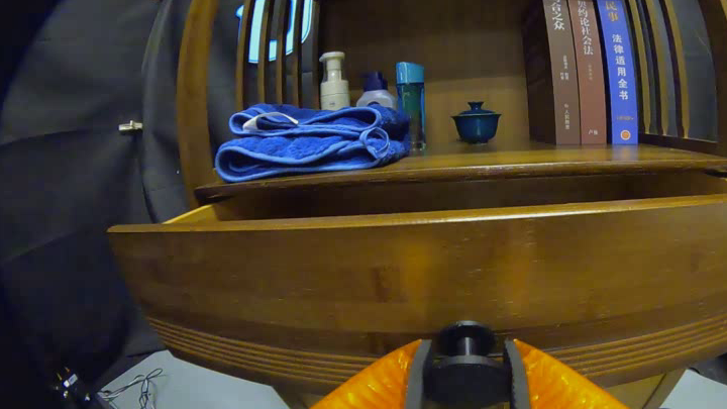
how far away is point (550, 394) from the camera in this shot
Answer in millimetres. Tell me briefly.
The camera is separated from point (550, 394) by 79mm.

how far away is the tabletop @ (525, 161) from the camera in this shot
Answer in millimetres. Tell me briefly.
The camera is separated from the tabletop @ (525, 161) by 233mm.

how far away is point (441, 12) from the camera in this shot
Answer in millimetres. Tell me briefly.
The camera is separated from point (441, 12) by 505mm.

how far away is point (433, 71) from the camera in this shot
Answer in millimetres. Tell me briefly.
The camera is separated from point (433, 71) by 542mm.

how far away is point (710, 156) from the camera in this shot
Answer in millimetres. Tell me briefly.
The camera is separated from point (710, 156) by 180mm.

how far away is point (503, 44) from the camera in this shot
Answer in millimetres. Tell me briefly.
The camera is separated from point (503, 44) by 488mm.

